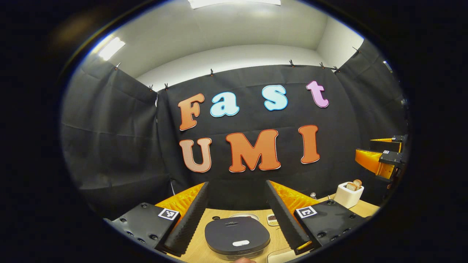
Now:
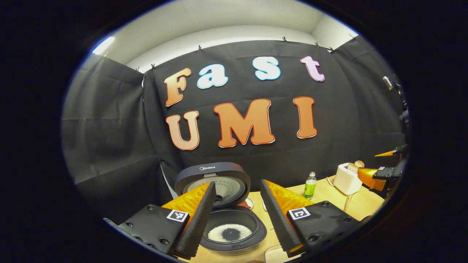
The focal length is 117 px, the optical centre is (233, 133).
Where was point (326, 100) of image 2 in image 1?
[329, 126]
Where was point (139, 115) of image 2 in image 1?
[153, 135]
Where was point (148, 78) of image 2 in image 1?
[161, 98]
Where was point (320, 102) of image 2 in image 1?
[324, 128]
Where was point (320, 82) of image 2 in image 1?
[324, 108]
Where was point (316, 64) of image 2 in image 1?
[321, 89]
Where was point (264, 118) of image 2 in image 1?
[271, 147]
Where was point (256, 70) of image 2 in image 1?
[265, 100]
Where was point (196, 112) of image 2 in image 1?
[209, 139]
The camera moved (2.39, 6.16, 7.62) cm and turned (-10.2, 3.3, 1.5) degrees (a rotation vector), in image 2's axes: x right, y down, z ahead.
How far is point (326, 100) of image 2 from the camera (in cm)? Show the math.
In image 1: (329, 126)
Lens distortion: too large to triangulate
Depth ≈ 57.1 cm
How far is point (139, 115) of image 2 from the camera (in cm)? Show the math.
In image 1: (153, 135)
Lens distortion: too large to triangulate
Depth ≈ 74.7 cm
